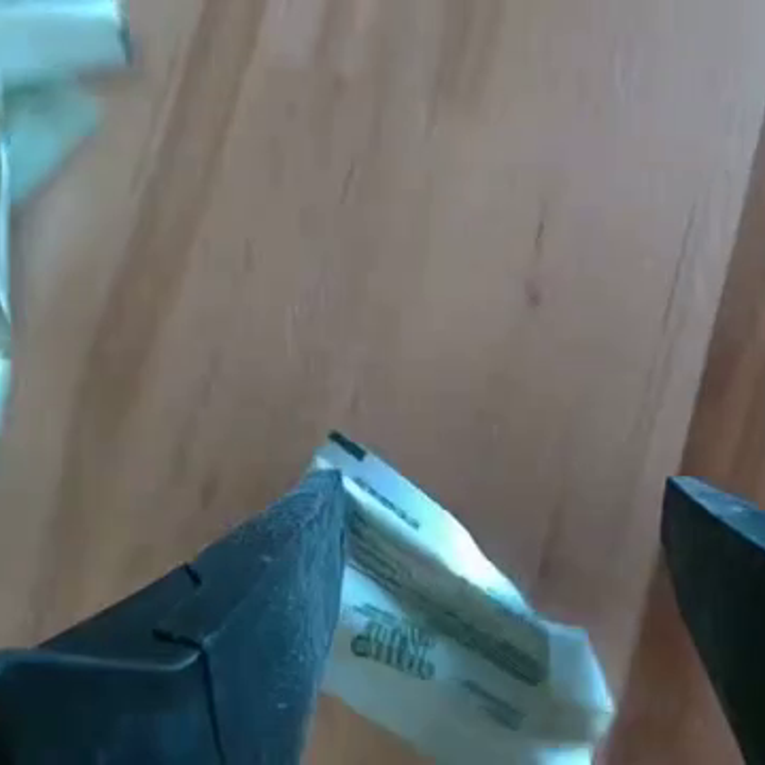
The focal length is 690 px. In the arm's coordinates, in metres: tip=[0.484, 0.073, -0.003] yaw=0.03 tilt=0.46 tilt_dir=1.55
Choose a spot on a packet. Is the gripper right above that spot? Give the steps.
Packet: pixel (470, 676)
Going straight down, the gripper lands at: (508, 501)
Gap right in the picture ≈ -0.006 m
Gap up in the picture ≈ -0.028 m
Picture right, in the arm's axes = (cos(yaw), sin(yaw)) = (cos(0.03), sin(0.03)) = (1.000, 0.030)
Picture up, in the arm's axes = (-sin(yaw), cos(yaw)) = (-0.030, 1.000)
Move = gap right * picture right + gap up * picture up = -0.006 * (1.000, 0.030) + (-0.028) * (-0.030, 1.000) = (-0.005, -0.028) m
Goal = tip + move = (0.484, 0.073) + (-0.005, -0.028) = (0.479, 0.045) m
Length of the move = sqrt((-0.005)^2 + (-0.028)^2) = 0.028 m
Lined up (within 0.02 m)? 0.028 >= 0.02, so no
